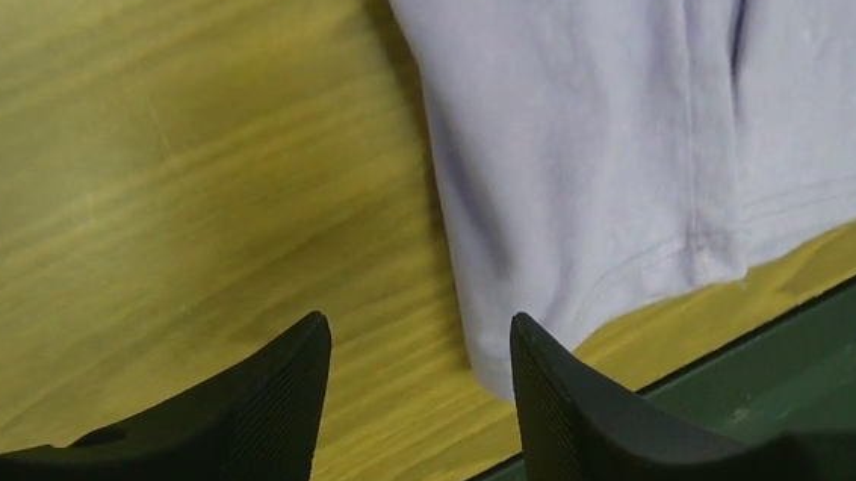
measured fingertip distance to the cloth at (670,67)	4.4 in
